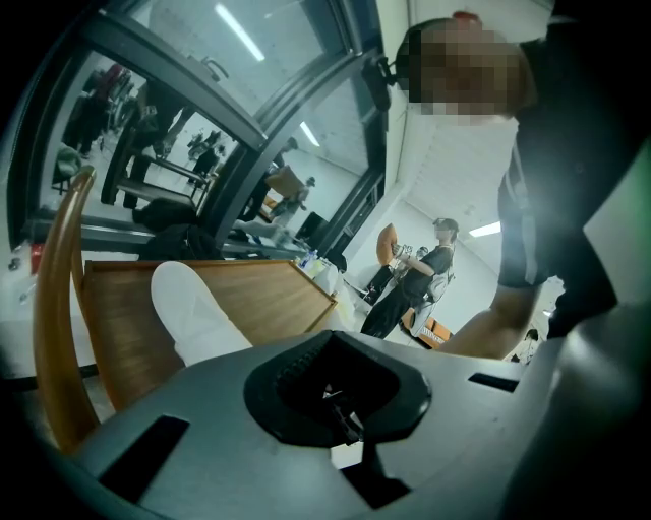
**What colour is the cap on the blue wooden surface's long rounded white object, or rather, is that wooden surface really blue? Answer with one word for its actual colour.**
Brown

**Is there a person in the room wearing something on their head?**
Yes, a person standing in the background appears to be wearing a cap.

**how far away is the point at (194, 316) from the surface at (348, 214)
Answer in feet.**
7.4 ft

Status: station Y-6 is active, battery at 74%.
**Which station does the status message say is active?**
The active station is Y-6.

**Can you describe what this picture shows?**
A tilted wide-angle view of a room with large dark-framed windows, a wooden piece of furniture with a white rounded object by it, and several people, one of them close to the camera with a blurred face.

**Order the surface at (234, 178) and the surface at (383, 180) by distance to the camera: which is closest?**
the surface at (234, 178)

**Would you say the surface at (361, 173) or the surface at (259, 358) is farther from the camera?**
the surface at (361, 173)

**Depth difference? the surface at (348, 214) vs. the point at (194, 316). Answer in feet.**
6.8 ft

